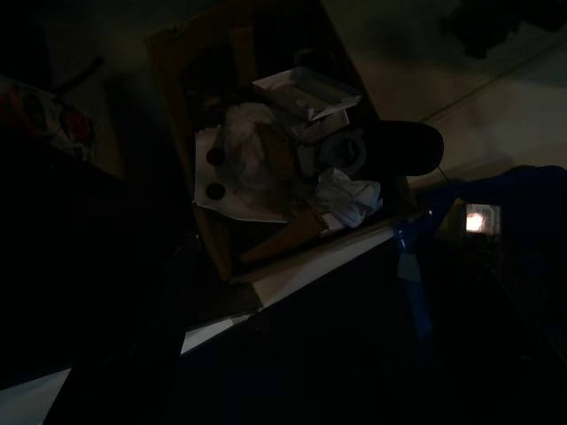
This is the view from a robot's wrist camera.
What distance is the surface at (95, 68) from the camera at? About 788 millimetres
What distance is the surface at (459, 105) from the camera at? About 648 millimetres
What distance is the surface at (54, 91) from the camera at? About 792 millimetres
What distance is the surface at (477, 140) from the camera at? About 630 millimetres
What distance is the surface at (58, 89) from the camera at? About 792 millimetres
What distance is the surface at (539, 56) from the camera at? About 634 millimetres
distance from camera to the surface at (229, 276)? About 490 millimetres
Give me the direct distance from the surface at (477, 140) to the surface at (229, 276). About 493 millimetres
